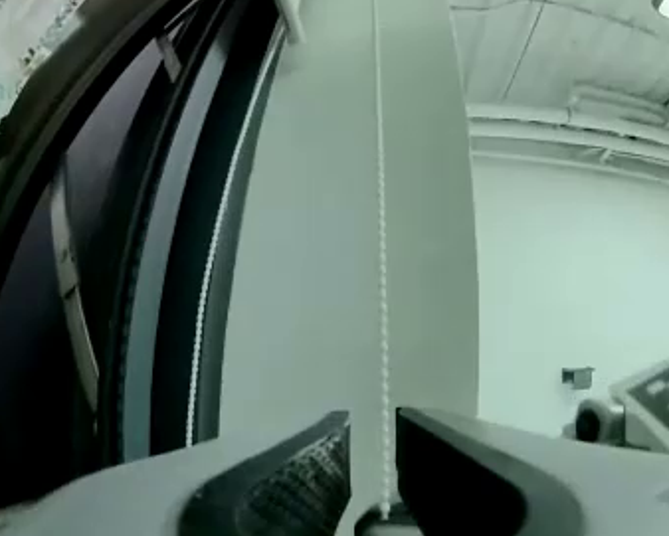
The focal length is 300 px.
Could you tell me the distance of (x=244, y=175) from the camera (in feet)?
0.960

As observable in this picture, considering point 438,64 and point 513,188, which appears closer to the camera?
point 438,64

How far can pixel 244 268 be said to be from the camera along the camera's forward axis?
28.4 centimetres

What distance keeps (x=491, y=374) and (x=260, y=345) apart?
1.668 meters

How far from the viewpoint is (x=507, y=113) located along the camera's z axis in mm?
1377

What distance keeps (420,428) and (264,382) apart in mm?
203

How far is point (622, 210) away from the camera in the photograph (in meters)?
1.563

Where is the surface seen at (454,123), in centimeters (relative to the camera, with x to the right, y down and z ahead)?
(12.3, -15.2, 27.8)

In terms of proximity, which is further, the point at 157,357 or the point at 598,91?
the point at 598,91

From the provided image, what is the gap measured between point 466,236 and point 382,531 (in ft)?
0.750

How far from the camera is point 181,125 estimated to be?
0.239 metres

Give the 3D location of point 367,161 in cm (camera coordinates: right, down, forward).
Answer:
(3.2, -10.7, 28.6)

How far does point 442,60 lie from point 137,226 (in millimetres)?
365

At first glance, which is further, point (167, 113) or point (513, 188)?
point (513, 188)

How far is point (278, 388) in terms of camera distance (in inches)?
9.94

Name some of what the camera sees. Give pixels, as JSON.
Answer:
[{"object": "chain", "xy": [382, 264]}]

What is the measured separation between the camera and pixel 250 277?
28.0 cm

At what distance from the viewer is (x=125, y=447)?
0.590 feet
